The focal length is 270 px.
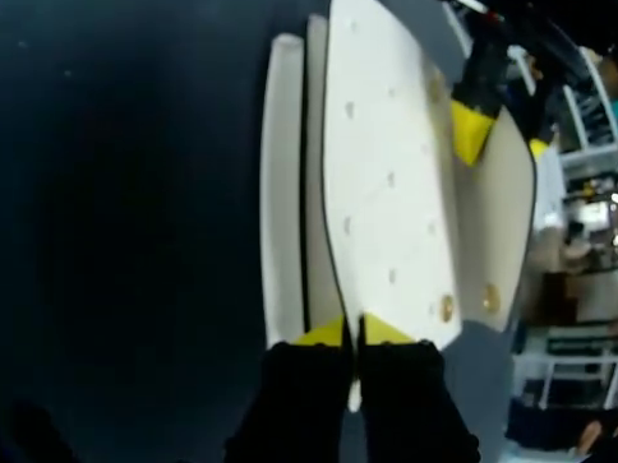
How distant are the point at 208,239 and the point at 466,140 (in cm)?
16.1

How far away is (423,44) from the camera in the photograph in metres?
0.261

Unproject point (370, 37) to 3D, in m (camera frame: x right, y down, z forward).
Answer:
(0.032, -0.112, 0.125)

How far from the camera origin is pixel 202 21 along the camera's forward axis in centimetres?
11.9

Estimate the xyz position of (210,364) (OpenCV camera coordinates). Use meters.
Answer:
(-0.049, 0.063, 0.113)

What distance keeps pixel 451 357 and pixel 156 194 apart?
10.88 inches

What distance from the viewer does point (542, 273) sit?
2.920m

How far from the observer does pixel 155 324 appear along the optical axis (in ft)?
0.335

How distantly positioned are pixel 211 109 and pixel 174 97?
21 mm

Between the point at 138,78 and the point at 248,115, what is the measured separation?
2.61 inches

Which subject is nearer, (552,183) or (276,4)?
(276,4)

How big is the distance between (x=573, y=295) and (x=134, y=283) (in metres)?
4.774

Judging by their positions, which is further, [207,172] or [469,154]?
[469,154]

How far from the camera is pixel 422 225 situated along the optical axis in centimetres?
14.2

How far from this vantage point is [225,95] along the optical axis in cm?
12.8

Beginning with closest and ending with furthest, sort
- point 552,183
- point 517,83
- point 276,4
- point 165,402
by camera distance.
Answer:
point 165,402
point 276,4
point 552,183
point 517,83

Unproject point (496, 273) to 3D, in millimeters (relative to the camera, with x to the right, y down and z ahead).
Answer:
(114, 28, 138)

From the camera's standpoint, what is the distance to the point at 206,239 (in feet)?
0.393

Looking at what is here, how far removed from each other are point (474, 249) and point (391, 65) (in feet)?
0.430

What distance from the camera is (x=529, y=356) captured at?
2166 mm

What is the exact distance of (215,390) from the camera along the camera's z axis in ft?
0.366

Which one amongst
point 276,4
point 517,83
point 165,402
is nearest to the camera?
point 165,402

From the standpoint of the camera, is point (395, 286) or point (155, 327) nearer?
point (155, 327)
